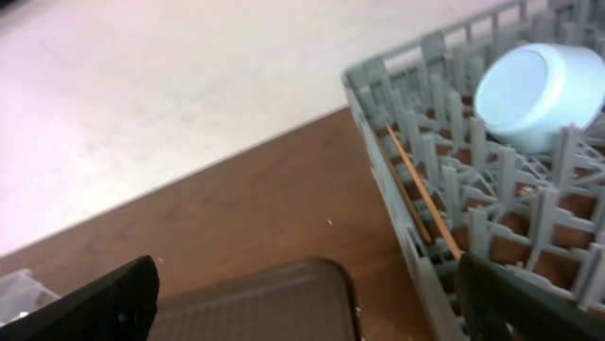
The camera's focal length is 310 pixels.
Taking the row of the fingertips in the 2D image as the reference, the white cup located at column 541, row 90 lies above it.
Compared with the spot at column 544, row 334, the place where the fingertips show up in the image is higher.
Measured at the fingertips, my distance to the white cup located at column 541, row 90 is 32.2 cm.
